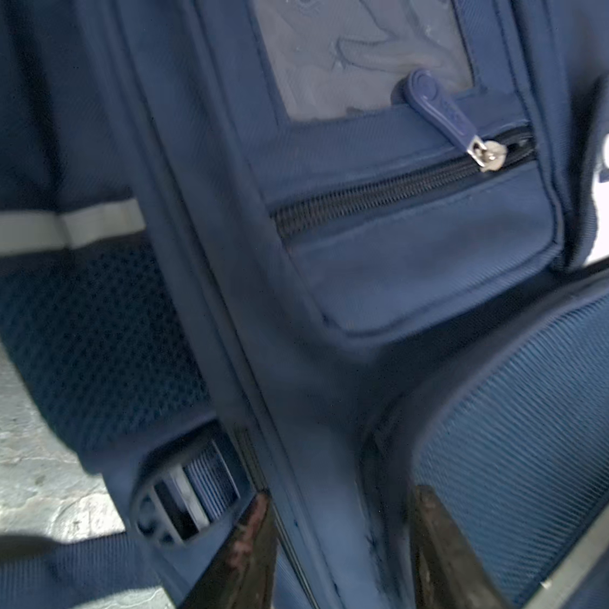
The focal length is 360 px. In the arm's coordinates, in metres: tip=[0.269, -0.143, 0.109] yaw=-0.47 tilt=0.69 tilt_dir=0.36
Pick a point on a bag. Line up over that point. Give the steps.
Bag: pixel (300, 226)
Going straight down, the gripper lands at: (244, 425)
Offset right in the picture ≈ -0.005 m (measured in the arm's xy plane; from this camera angle, the point appears right of the landing spot)
Offset up in the picture ≈ 0.074 m
Picture right, in the arm's axes = (cos(yaw), sin(yaw)) = (cos(-0.47), sin(-0.47)) = (0.892, -0.453)
Picture up, in the arm's axes = (-sin(yaw), cos(yaw)) = (0.453, 0.892)
Move = offset right * picture right + offset up * picture up = -0.005 * (0.892, -0.453) + 0.074 * (0.453, 0.892) = (0.029, 0.068) m
Goal = tip + move = (0.269, -0.143) + (0.029, 0.068) = (0.298, -0.075) m
Length of the move = sqrt(0.029^2 + 0.068^2) = 0.074 m
Lined up before moving (within 0.02 m)? 0.074 >= 0.02, so no
